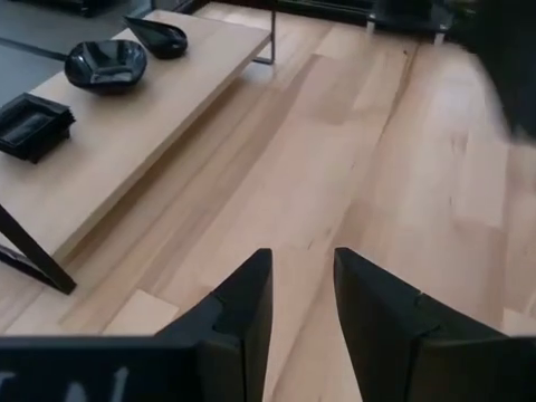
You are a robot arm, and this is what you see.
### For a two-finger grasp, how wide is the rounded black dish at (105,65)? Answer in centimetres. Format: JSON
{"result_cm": 8.8}

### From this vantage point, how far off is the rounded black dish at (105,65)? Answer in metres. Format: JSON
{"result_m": 0.396}

